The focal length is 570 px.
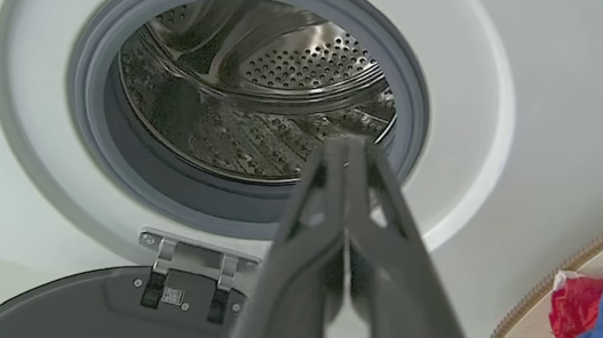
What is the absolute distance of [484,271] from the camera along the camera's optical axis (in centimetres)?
67.0

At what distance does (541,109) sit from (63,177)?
494 mm

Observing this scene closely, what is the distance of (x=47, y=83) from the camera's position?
53.0cm

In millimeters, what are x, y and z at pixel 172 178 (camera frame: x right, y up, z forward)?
(-148, -10, 662)

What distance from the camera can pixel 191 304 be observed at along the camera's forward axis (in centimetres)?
66.0

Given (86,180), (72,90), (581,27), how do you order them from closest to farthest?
(581,27) → (72,90) → (86,180)

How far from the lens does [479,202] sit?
59.1 cm

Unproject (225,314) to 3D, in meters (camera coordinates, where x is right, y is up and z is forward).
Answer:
(-0.084, -0.160, 0.647)

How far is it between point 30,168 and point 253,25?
435mm

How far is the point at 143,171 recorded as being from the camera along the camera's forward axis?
63.2 cm

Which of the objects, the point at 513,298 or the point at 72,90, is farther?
the point at 513,298

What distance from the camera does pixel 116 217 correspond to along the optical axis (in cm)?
66.9

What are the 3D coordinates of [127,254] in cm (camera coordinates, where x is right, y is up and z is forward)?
(-20.6, -9.9, 69.3)

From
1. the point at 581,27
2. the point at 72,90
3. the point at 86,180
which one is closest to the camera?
the point at 581,27

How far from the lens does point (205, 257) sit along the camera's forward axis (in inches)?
27.46

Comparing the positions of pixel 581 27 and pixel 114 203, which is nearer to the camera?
pixel 581 27

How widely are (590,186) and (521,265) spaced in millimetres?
139

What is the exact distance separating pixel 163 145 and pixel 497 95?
381mm

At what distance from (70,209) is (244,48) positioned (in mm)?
408

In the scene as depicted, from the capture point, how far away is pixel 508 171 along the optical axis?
557 millimetres

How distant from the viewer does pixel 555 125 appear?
0.513m

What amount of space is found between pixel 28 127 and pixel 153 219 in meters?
0.173

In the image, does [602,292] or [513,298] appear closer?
[602,292]
